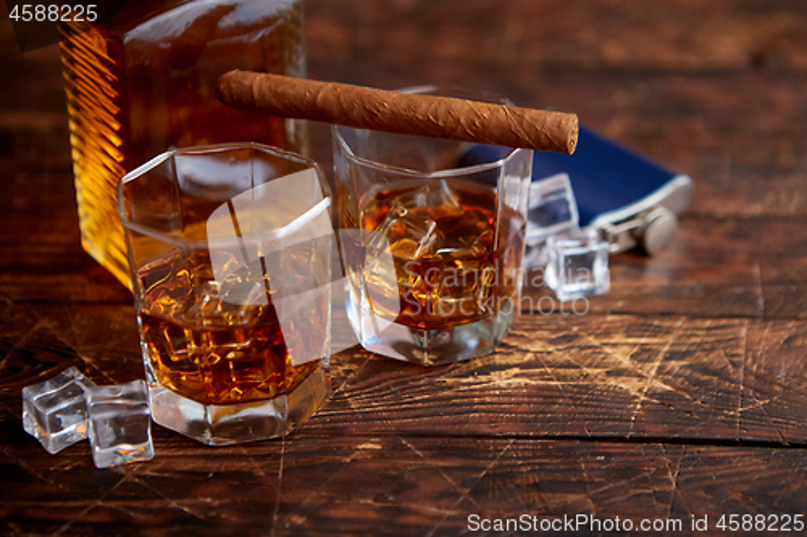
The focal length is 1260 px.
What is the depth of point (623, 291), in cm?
55.1
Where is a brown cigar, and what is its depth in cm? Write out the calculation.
Location: (399, 110)
Opposite edges: (218, 87), (577, 136)
Size in pixels = sqrt((577 - 218)**2 + (136 - 87)**2) = 362 px
Physical size ~ 13.7 cm
Distance from the camera = focal length * physical size / size in pixels = 1260 * 13.7 / 362 = 47.7 cm
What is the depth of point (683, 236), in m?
0.592
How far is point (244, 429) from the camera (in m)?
0.456
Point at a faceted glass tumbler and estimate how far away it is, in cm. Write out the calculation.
Location: (231, 289)
Opposite edges: (218, 147), (244, 441)
Size in pixels = sqrt((244 - 218)**2 + (441 - 147)**2) = 295 px
Physical size ~ 10.6 cm
Distance from the camera = focal length * physical size / size in pixels = 1260 * 10.6 / 295 = 45.3 cm
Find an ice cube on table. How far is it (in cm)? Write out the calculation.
Location: (120, 424)
Opposite edges: (118, 384), (121, 463)
Size in pixels = sqrt((121 - 118)**2 + (463 - 384)**2) = 79 px
Physical size ~ 2.8 cm
Distance from the camera = focal length * physical size / size in pixels = 1260 * 2.8 / 79 = 44.7 cm
